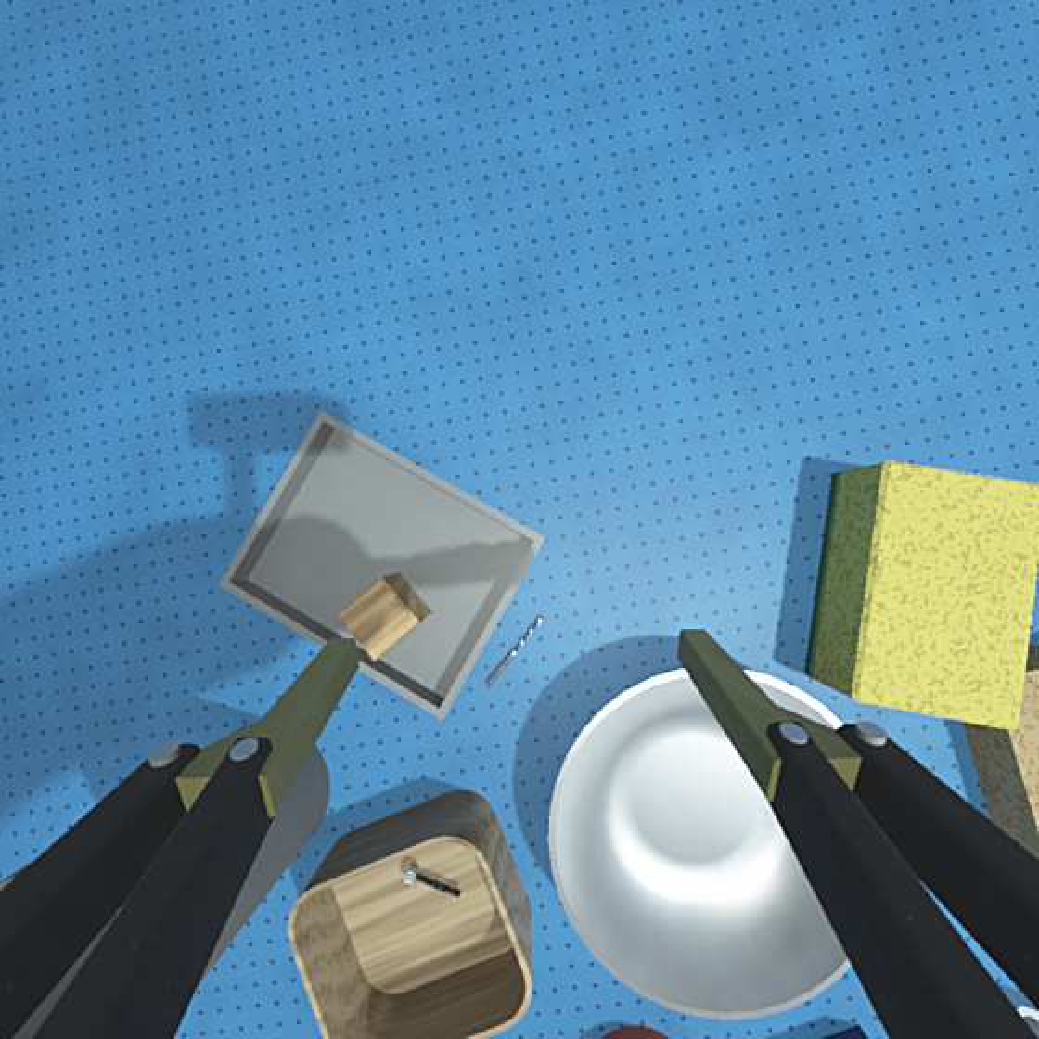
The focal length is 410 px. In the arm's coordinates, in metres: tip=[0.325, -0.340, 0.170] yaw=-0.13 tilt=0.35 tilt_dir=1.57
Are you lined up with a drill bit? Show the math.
Drill bit: at (513, 654)
Going straight down, the gripper lands at: (526, 596)
Offset right in the picture ≈ -0.008 m
Offset up in the picture ≈ -0.031 m
Picture right, in the arm's axes = (cos(yaw), sin(yaw)) = (cos(-0.13), sin(-0.13)) = (0.992, -0.130)
Picture up, in the arm's axes = (-sin(yaw), cos(yaw)) = (0.130, 0.992)
Move = offset right × picture right + offset up × picture up = -0.008 × (0.992, -0.130) + (-0.031) × (0.130, 0.992) = (-0.012, -0.030) m
Target = tip + move = (0.325, -0.340) + (-0.012, -0.030) = (0.313, -0.370) m
Distance to move = √((-0.012)² + (-0.030)²) = 0.032 m
Lined up (within 0.02 m)? 0.032 ≥ 0.02, so no
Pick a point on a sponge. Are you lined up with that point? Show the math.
Sponge: at (926, 590)
Going straight down, the gripper lands at: (526, 596)
Offset right in the picture ≈ 0.184 m
Offset up in the picture ≈ 0.004 m
Picture right, in the arm's axes = (cos(yaw), sin(yaw)) = (cos(-0.13), sin(-0.13)) = (0.992, -0.130)
Picture up, in the arm's axes = (-sin(yaw), cos(yaw)) = (0.130, 0.992)
Move = offset right × picture right + offset up × picture up = 0.184 × (0.992, -0.130) + 0.004 × (0.130, 0.992) = (0.183, -0.020) m
Target = tip + move = (0.325, -0.340) + (0.183, -0.020) = (0.508, -0.360) m
Distance to move = √(0.183² + (-0.020)²) = 0.184 m
Lined up (within 0.02 m)? 0.184 ≥ 0.02, so no
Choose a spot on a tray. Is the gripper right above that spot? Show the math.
Tray: at (371, 533)
Going straight down, the gripper lands at: (526, 596)
Offset right in the picture ≈ -0.087 m
Offset up in the picture ≈ 0.037 m
Picture right, in the arm's axes = (cos(yaw), sin(yaw)) = (cos(-0.13), sin(-0.13)) = (0.992, -0.130)
Picture up, in the arm's axes = (-sin(yaw), cos(yaw)) = (0.130, 0.992)
Move = offset right × picture right + offset up × picture up = -0.087 × (0.992, -0.130) + 0.037 × (0.130, 0.992) = (-0.081, 0.048) m
Target = tip + move = (0.325, -0.340) + (-0.081, 0.048) = (0.244, -0.292) m
Distance to move = √((-0.081)² + 0.048²) = 0.094 m
Lined up (within 0.02 m)? 0.094 ≥ 0.02, so no
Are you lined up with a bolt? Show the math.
Bolt: at (429, 882)
Going straight down, the gripper lands at: (526, 596)
Offset right in the picture ≈ -0.053 m
Offset up in the picture ≈ -0.147 m
Picture right, in the arm's axes = (cos(yaw), sin(yaw)) = (cos(-0.13), sin(-0.13)) = (0.992, -0.130)
Picture up, in the arm's axes = (-sin(yaw), cos(yaw)) = (0.130, 0.992)
Move = offset right × picture right + offset up × picture up = -0.053 × (0.992, -0.130) + (-0.147) × (0.130, 0.992) = (-0.072, -0.139) m
Target = tip + move = (0.325, -0.340) + (-0.072, -0.139) = (0.253, -0.479) m
Distance to move = √((-0.072)² + (-0.139)²) = 0.157 m
Lined up (within 0.02 m)? 0.157 ≥ 0.02, so no
